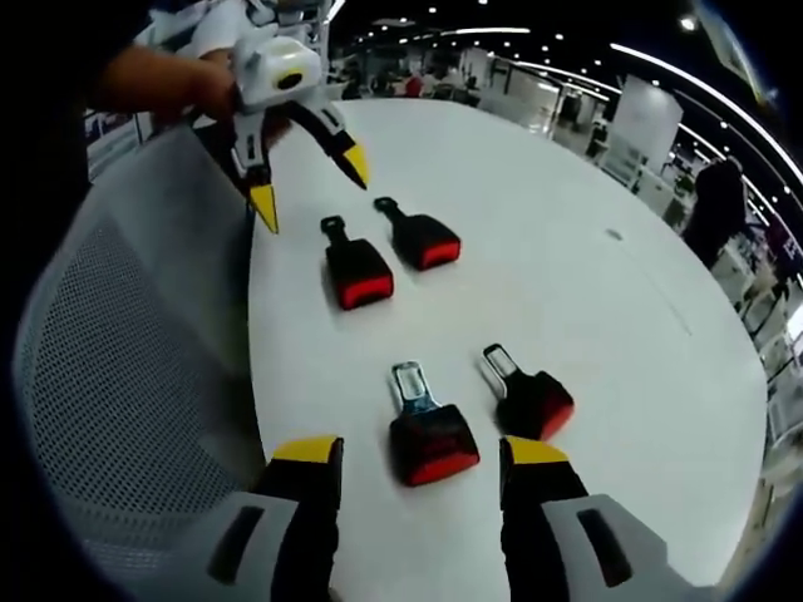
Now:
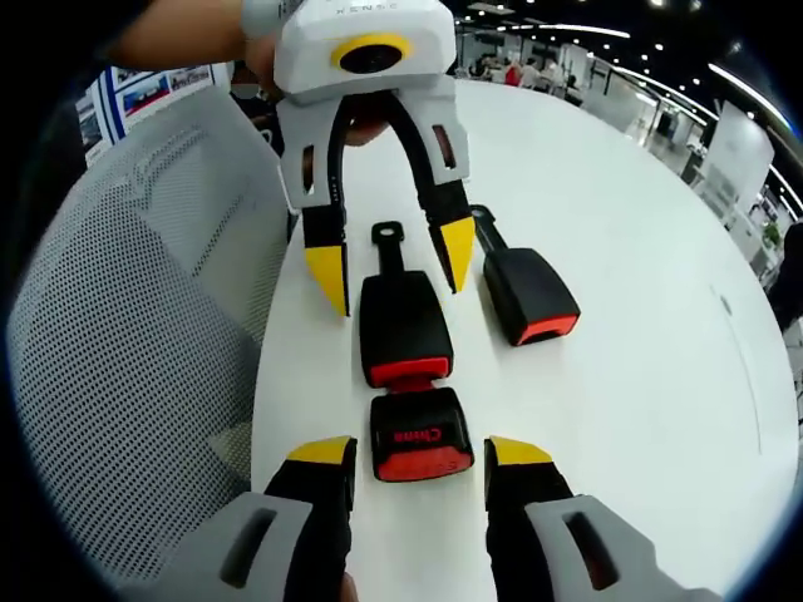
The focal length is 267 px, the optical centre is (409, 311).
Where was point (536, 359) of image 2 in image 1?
[439, 278]
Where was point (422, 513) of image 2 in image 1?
[387, 384]
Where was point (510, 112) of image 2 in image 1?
[408, 122]
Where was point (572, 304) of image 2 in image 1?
[455, 237]
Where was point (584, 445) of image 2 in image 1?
[492, 324]
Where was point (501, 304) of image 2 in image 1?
[407, 248]
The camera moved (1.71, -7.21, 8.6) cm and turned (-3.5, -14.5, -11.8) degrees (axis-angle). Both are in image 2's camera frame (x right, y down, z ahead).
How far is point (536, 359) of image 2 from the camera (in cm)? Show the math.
In image 1: (439, 278)
Lens distortion: too large to triangulate
Depth by eye ≈ 17.6 cm
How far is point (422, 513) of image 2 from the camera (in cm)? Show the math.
In image 1: (387, 384)
Lens distortion: too large to triangulate
Depth by eye ≈ 12.3 cm
